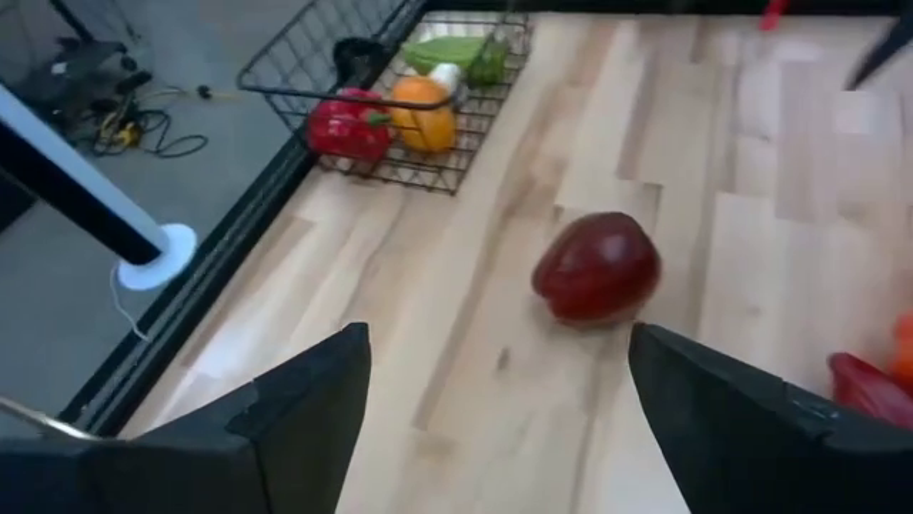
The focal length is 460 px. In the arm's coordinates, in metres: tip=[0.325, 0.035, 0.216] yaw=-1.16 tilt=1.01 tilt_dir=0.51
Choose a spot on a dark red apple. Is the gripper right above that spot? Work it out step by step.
Dark red apple: at (597, 269)
Spot straight below the gripper: (536, 510)
Error right in the image ~ 0.054 m
Error up in the image ~ 0.127 m
Image right, in the arm's axes = (cos(yaw), sin(yaw)) = (cos(-1.16), sin(-1.16)) = (0.399, -0.917)
Image up, in the arm's axes = (-sin(yaw), cos(yaw)) = (0.917, 0.399)
Move = error right * image right + error up * image up = 0.054 * (0.399, -0.917) + 0.127 * (0.917, 0.399) = (0.138, 0.001) m
Goal = tip + move = (0.325, 0.035) + (0.138, 0.001) = (0.463, 0.036) m
Length of the move = sqrt(0.138**2 + 0.001**2) = 0.138 m
Lined up (within 0.02 m)? 0.138 >= 0.02, so no
